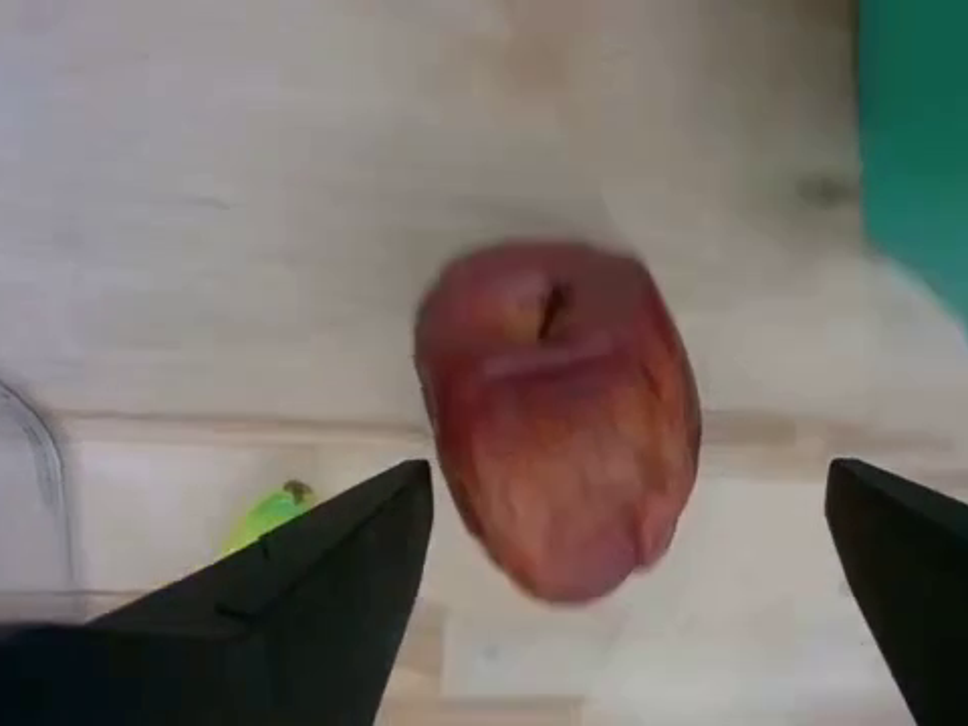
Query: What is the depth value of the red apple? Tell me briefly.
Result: Around 11.7 centimetres.
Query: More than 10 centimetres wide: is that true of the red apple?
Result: no
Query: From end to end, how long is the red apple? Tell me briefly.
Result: Looks like 8.2 centimetres.
